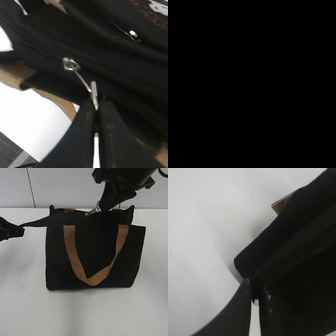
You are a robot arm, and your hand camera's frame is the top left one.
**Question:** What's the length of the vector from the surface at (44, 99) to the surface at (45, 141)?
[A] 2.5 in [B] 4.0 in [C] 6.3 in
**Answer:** A

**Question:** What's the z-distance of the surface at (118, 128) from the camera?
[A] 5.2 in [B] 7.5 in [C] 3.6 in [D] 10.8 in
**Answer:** C

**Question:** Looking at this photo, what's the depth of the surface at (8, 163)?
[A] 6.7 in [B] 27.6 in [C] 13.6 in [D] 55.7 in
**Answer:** D

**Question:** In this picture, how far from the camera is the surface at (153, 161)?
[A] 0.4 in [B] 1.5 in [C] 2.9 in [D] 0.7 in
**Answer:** C

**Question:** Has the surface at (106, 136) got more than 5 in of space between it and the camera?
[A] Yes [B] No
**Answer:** B

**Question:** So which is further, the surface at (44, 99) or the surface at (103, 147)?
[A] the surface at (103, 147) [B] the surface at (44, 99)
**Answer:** B

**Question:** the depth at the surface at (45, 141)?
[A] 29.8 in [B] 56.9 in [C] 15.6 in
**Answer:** C

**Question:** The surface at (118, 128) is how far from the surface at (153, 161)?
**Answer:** 0.9 in.

